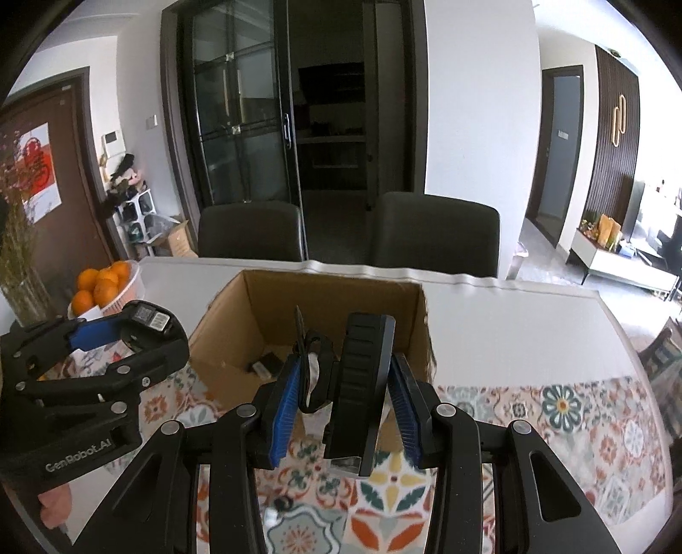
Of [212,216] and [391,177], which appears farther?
[391,177]

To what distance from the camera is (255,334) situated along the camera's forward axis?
1.233 feet

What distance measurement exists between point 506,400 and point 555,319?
0.26 meters

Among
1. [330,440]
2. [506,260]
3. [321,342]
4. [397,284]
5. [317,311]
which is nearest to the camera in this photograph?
[330,440]

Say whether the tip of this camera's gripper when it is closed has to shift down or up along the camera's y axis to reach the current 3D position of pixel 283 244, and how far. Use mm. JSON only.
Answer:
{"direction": "up", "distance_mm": 162}

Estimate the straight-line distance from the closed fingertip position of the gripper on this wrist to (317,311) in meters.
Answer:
0.21

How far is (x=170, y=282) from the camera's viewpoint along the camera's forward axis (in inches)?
23.28

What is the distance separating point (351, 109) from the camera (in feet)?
8.34

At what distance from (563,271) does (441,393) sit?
248.5 cm

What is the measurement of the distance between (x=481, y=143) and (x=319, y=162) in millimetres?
2362

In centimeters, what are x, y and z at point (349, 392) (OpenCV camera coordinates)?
(0.2, 3.7, 9.4)

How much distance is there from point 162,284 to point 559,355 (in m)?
0.92

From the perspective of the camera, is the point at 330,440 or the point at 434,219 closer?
the point at 330,440

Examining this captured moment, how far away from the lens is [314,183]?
3.14m

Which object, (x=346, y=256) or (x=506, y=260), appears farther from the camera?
(x=346, y=256)

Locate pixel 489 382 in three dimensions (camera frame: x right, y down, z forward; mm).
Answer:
(220, 135, 340)

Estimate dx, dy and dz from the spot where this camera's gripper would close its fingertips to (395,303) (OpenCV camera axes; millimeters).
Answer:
(59, -25, 177)

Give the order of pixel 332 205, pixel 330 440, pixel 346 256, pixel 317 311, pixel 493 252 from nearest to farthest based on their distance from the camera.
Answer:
pixel 330 440
pixel 317 311
pixel 493 252
pixel 346 256
pixel 332 205

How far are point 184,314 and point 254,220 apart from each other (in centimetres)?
31.6

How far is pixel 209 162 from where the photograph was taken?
1406 mm

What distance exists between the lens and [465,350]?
1.292ft

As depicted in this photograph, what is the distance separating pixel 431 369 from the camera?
7.84 inches

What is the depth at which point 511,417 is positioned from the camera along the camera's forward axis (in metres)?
0.29

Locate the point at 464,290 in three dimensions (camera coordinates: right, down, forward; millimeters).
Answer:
(255, -7, 519)

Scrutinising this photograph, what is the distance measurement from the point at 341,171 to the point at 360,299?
3.08m

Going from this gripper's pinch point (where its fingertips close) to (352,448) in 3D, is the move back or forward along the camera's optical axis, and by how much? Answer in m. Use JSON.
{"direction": "back", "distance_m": 0.046}

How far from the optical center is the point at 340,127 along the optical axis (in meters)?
2.70
